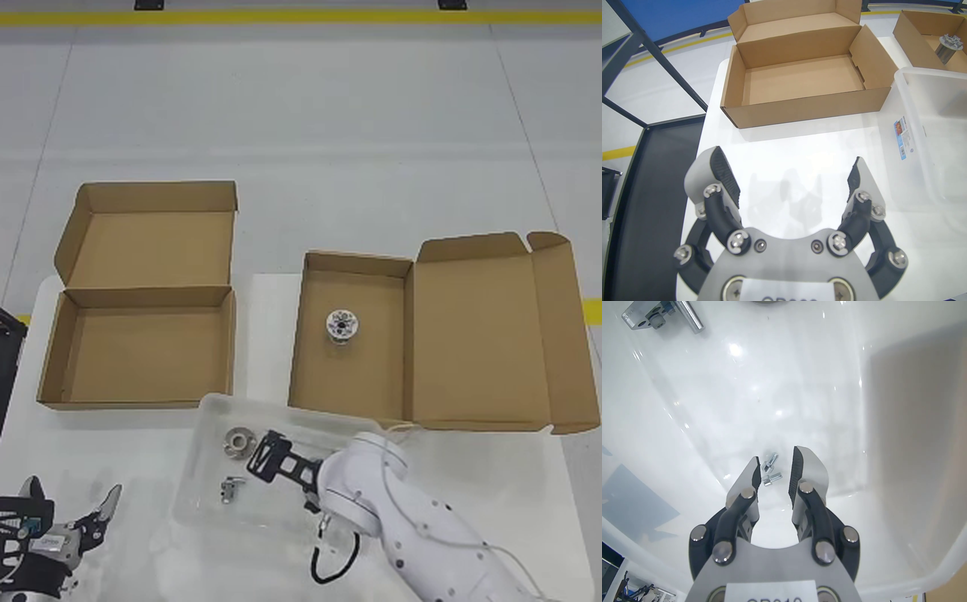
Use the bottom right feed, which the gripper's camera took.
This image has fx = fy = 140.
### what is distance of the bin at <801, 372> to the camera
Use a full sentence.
The bin at <801, 372> is at a depth of 112 mm.

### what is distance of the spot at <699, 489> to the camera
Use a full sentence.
The spot at <699, 489> is at a depth of 181 mm.

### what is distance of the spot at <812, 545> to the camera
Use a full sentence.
The spot at <812, 545> is at a depth of 58 mm.

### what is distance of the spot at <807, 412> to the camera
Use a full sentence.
The spot at <807, 412> is at a depth of 128 mm.

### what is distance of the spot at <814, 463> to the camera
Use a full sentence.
The spot at <814, 463> is at a depth of 100 mm.

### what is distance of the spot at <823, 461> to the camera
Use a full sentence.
The spot at <823, 461> is at a depth of 154 mm.

